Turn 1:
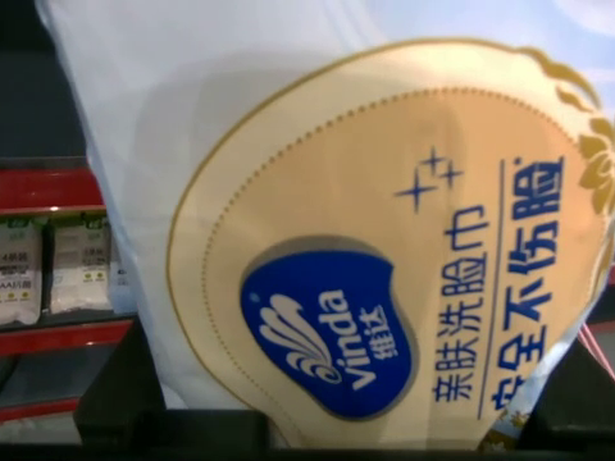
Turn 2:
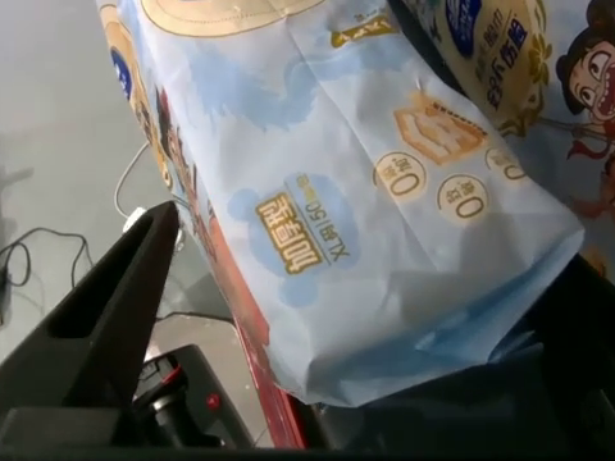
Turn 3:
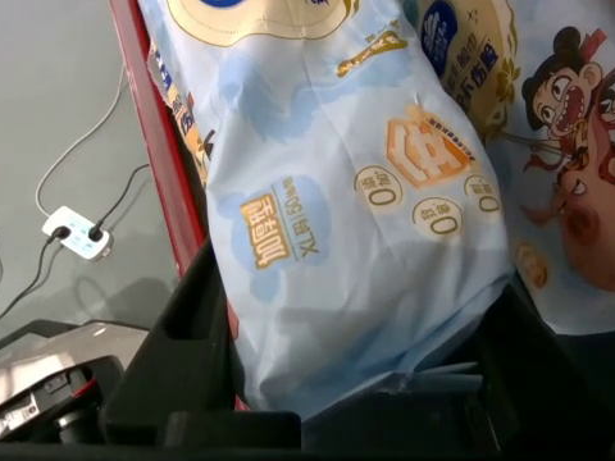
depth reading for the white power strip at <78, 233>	1154 mm
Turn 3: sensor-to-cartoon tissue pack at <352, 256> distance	81 mm
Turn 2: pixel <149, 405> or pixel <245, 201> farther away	Pixel <149, 405>
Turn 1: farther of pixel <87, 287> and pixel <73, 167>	Pixel <87, 287>
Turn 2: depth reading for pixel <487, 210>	83 mm
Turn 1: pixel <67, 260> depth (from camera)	661 mm
